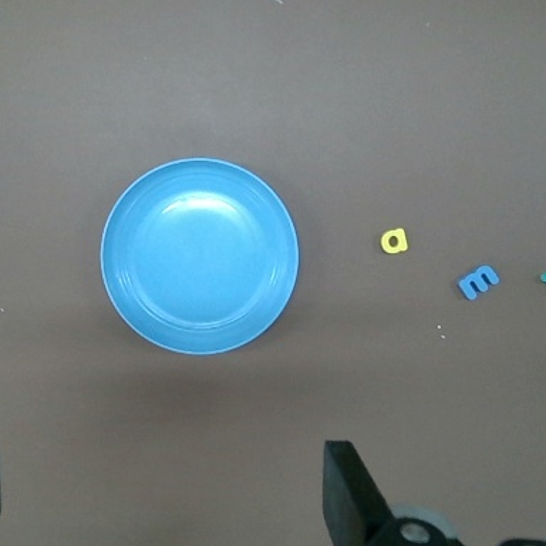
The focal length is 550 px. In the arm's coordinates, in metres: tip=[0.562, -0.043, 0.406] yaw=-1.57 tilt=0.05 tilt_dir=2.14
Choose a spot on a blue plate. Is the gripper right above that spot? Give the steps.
Blue plate: at (198, 239)
Where the gripper would land: (205, 259)
Error right in the image ≈ -0.007 m
Error up in the image ≈ 0.020 m
Image right, in the arm's axes = (cos(yaw), sin(yaw)) = (cos(-1.57), sin(-1.57)) = (0.001, -1.000)
Image up, in the arm's axes = (-sin(yaw), cos(yaw)) = (1.000, 0.001)
Move = error right * image right + error up * image up = -0.007 * (0.001, -1.000) + 0.020 * (1.000, 0.001) = (0.020, 0.007) m
New position = tip + move = (0.562, -0.043) + (0.020, 0.007) = (0.582, -0.036) m
Distance to move = sqrt(0.020^2 + 0.007^2) = 0.021 m
Lined up (within 0.02 m)? 0.021 >= 0.02, so no
